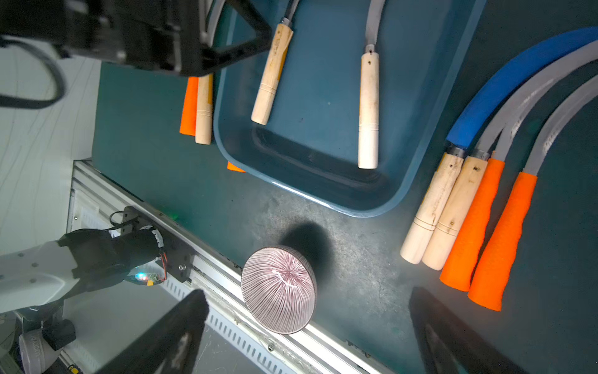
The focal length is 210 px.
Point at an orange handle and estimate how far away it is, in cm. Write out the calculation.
Position in the image: (491, 278)
Opposite edges: (483, 306), (520, 172)
Size in the image = √((520 - 483)² + (306 - 172)²) = 139 px
Actual size ≈ 14.4 cm
Distance = focal length × actual size / size in the image = 210 × 14.4 / 139 = 21.8 cm
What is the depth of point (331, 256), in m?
0.310
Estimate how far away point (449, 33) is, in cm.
23.0
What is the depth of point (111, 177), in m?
0.479
